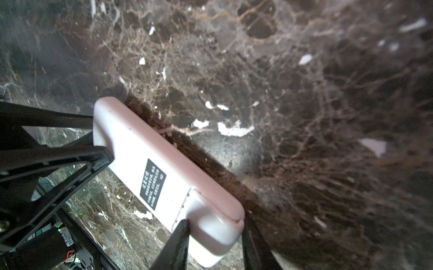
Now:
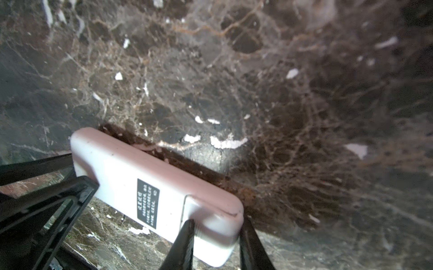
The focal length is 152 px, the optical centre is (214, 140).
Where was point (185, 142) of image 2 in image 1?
[194, 127]
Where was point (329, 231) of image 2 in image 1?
[336, 239]
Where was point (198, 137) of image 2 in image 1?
[206, 122]
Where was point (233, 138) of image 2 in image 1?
[240, 126]
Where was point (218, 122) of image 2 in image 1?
[227, 108]
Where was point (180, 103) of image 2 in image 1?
[193, 88]
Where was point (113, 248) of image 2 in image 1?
[118, 230]
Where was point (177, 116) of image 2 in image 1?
[189, 101]
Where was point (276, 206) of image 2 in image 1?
[279, 203]
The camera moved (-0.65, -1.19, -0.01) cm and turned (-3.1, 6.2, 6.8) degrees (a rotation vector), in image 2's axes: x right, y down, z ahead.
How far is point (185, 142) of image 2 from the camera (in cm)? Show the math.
Same point in image 1: (194, 127)
Lens distortion: small
Without the rotation = (194, 127) rotated by (3.1, -6.2, -6.8) degrees = (175, 122)
Disparity in y = 122 - 142 = -20 px
Pixels from centre = 122 - 140 = -18 px
Depth = (focal length * move down - pixels from centre * move ahead) / disparity = (152 * (-1.19) - (-18) * (-0.01)) / (-20) = (-180.88 - 0.18) / (-20) = -181.06 / (-20) = 9.1 cm
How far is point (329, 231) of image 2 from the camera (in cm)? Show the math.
Same point in image 1: (336, 239)
Lens distortion: small, but non-square pixels can throw off triangulation
Depth by eye: about 8.1 cm
